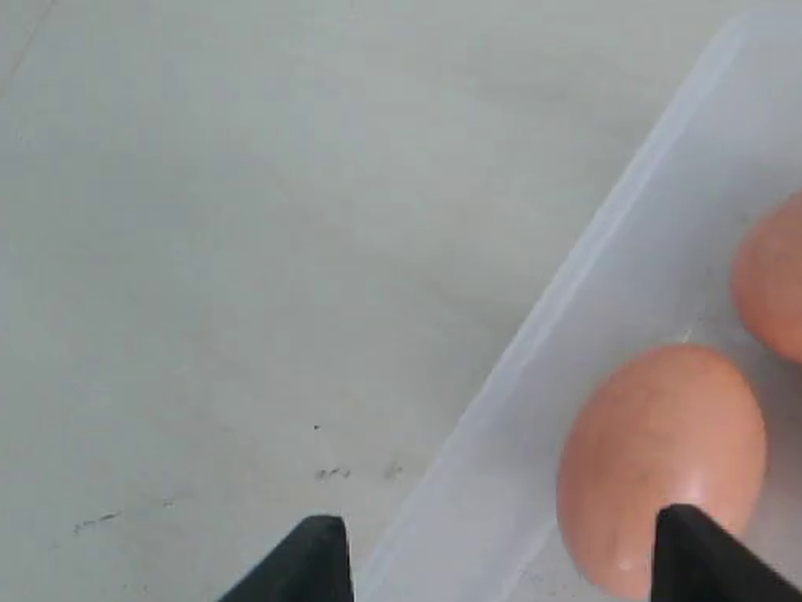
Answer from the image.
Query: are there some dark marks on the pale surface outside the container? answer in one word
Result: yes
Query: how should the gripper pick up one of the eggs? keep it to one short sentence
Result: close the fingers gently around its sides so the shell doesn't crack.
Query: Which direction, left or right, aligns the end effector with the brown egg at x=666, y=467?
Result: right
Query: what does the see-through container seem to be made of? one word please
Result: plastic
